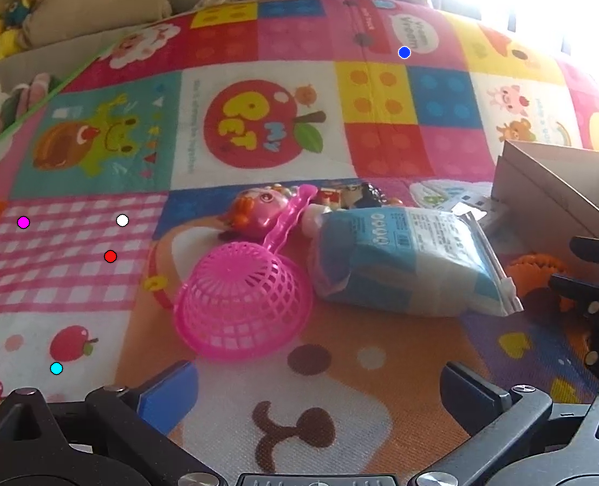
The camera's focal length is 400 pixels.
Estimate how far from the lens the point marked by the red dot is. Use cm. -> 30.0
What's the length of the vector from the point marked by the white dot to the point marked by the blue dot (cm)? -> 43.7
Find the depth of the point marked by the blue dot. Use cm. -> 52.3
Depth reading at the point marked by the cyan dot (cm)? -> 19.8
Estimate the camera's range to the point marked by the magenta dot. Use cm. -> 35.5
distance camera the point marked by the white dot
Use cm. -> 35.5
